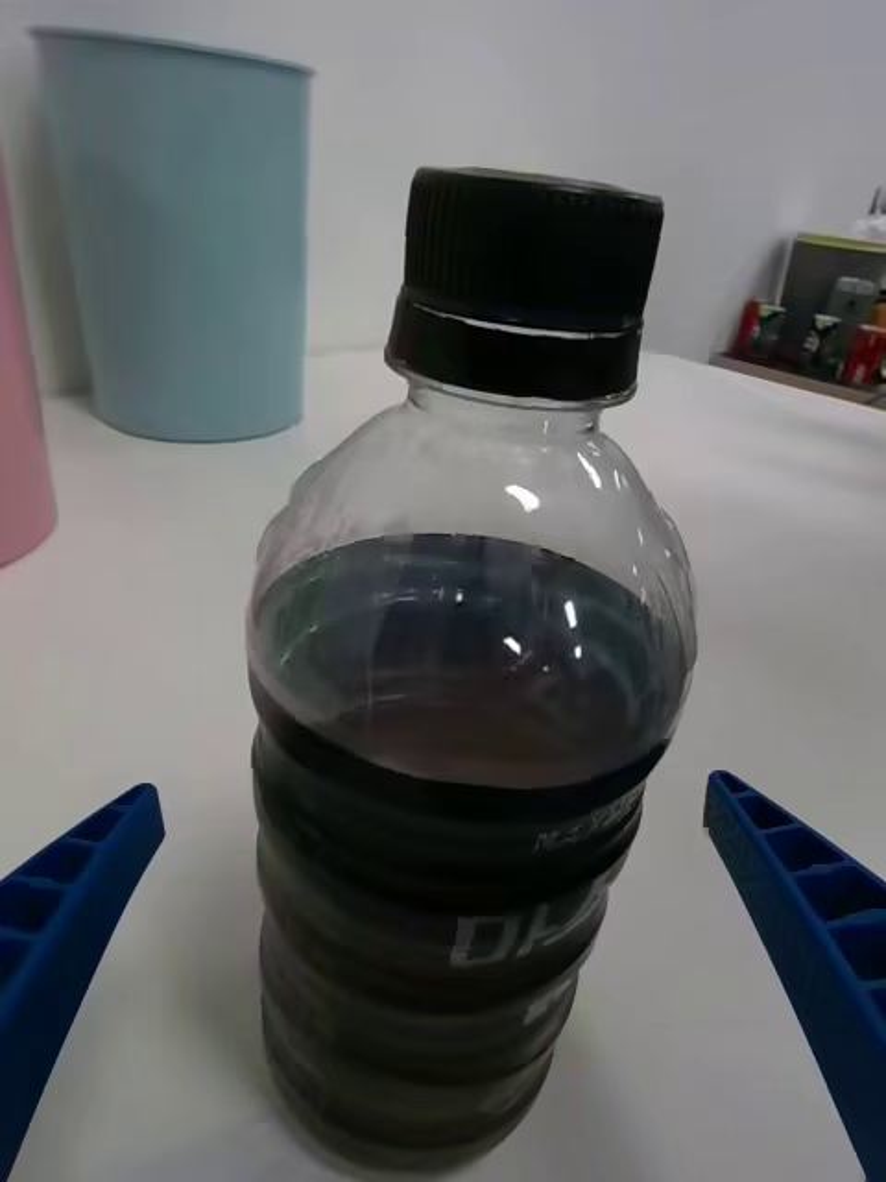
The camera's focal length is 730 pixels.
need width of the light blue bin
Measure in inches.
5.8
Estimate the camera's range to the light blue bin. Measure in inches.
16.7
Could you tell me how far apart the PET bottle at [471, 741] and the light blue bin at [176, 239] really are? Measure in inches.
17.1
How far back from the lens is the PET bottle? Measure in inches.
3.5
